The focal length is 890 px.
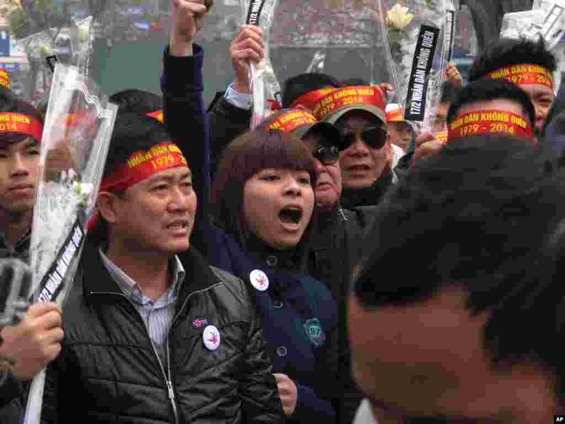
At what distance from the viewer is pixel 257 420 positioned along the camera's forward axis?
293 centimetres

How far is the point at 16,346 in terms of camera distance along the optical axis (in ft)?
7.18

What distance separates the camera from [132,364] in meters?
2.70

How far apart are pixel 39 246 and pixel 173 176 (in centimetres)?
93

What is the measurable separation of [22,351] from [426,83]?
2.77 meters

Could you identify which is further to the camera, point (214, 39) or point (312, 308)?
point (214, 39)

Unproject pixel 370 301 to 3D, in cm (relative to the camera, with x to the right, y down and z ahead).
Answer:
(9, 9, 91)

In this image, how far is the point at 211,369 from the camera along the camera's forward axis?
9.23 ft

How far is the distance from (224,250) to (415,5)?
1906mm

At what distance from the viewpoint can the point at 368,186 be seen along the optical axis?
4488mm

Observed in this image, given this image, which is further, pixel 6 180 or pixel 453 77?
pixel 453 77

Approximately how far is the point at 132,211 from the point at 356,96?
1830 mm

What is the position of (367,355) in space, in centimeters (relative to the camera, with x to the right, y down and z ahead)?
(9, 15, 91)

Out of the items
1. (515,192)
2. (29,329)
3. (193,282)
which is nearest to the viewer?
(515,192)

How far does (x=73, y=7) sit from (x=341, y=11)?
296cm

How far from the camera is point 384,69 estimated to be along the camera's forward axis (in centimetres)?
509

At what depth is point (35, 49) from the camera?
5.40 m

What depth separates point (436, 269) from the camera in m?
0.85

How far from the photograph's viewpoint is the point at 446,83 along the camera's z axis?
637cm

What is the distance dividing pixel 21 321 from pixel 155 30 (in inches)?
380

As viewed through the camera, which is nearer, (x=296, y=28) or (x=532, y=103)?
(x=532, y=103)

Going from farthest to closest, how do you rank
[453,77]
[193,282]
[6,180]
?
1. [453,77]
2. [6,180]
3. [193,282]

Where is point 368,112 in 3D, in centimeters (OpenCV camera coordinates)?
(43, -50, 445)
